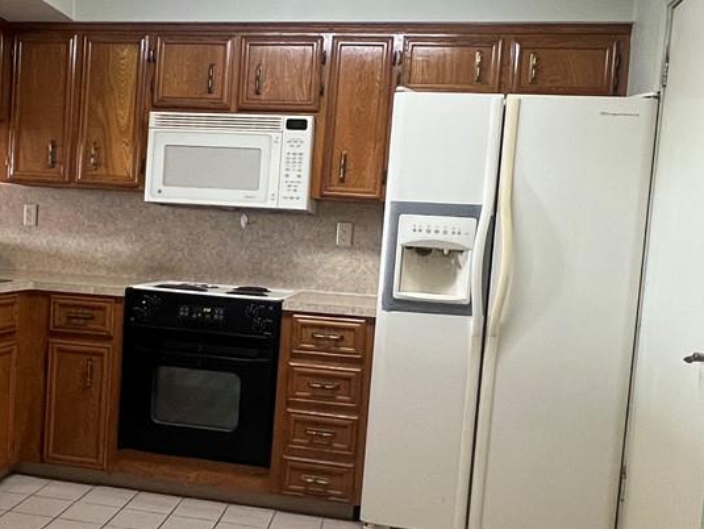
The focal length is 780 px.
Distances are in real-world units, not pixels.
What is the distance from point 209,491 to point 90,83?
6.56 ft

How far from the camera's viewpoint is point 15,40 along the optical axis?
364 centimetres

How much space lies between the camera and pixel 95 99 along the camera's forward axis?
3618mm

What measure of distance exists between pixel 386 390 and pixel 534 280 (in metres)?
0.68

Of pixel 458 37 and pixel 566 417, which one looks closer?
pixel 566 417

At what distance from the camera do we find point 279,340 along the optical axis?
10.7ft

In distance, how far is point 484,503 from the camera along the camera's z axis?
2.98 m

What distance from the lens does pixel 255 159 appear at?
348 centimetres

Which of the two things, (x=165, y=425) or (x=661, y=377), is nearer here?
(x=661, y=377)

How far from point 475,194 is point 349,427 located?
42.7 inches

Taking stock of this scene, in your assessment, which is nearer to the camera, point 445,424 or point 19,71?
point 445,424

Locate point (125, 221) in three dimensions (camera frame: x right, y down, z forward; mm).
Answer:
(-1164, -221, 3872)

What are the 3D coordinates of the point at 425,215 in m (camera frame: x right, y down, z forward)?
(0.26, -0.18, 2.97)

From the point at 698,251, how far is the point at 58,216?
293cm

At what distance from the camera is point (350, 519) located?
10.8 feet

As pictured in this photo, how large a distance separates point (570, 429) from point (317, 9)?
206 cm

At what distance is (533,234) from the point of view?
2.94 meters

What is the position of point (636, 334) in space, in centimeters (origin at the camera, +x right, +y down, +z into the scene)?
(98, 25, 293)

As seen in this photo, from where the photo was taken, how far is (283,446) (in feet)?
10.7

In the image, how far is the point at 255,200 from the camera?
11.4ft

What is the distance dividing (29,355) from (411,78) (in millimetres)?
2102
